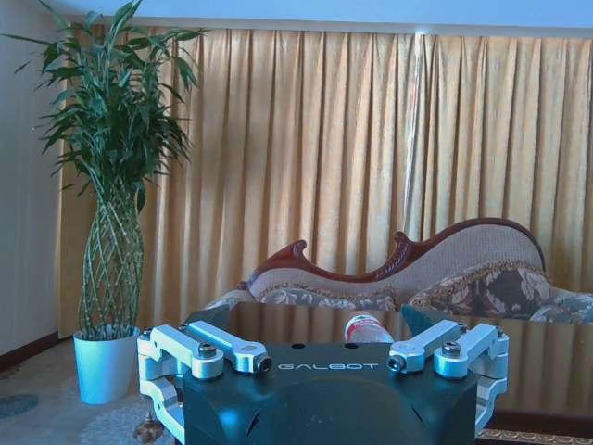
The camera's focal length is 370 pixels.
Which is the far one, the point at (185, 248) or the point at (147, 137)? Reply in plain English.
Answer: The point at (185, 248), I'd say.
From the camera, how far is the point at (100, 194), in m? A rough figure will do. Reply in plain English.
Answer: Roughly 1.9 metres.
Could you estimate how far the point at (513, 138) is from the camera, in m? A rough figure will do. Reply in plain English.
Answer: The point at (513, 138) sits about 2.5 metres away.
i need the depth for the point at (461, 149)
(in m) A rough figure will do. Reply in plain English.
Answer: It's roughly 2.6 metres from the lens.
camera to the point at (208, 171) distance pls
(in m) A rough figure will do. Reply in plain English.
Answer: Looks like 2.6 metres.
